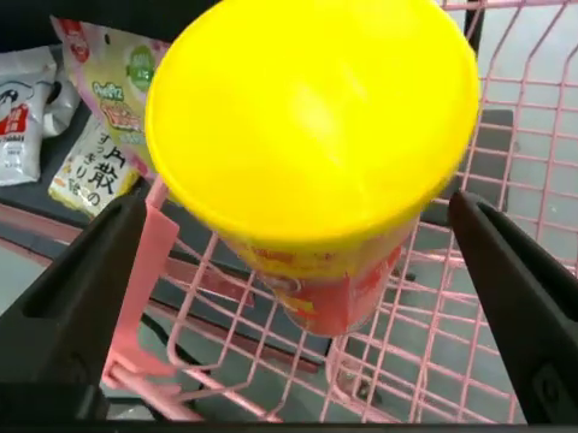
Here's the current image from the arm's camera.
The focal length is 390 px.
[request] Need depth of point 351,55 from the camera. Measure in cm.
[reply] Roughly 8.0cm.
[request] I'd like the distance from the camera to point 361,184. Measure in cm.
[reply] Roughly 7.0cm.
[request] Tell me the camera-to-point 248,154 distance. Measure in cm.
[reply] Roughly 7.5cm.
